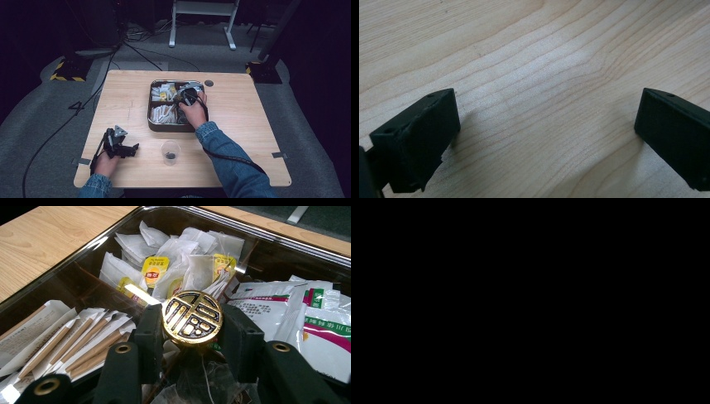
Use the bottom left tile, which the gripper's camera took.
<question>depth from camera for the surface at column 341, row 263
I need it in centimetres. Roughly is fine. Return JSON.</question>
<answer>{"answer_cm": 15}</answer>
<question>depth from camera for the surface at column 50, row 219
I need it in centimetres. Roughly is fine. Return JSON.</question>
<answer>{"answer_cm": 30}</answer>
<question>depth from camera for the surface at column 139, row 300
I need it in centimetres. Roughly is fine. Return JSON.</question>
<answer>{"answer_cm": 15}</answer>
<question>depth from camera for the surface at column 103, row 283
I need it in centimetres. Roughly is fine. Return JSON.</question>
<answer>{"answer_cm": 15}</answer>
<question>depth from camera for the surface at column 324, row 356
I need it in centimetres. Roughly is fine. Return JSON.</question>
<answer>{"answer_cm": 12}</answer>
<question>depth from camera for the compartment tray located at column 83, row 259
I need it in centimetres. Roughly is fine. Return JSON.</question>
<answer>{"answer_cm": 16}</answer>
